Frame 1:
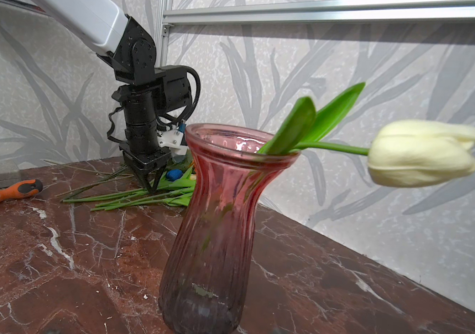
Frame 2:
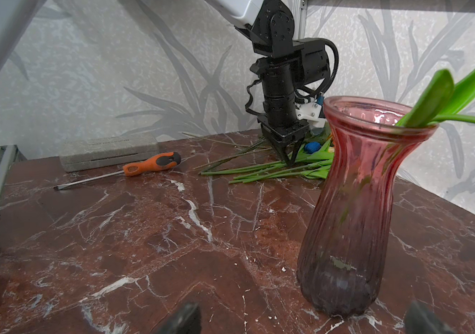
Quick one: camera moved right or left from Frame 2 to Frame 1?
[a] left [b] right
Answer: b
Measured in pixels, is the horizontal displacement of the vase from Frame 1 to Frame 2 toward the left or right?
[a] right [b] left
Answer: a
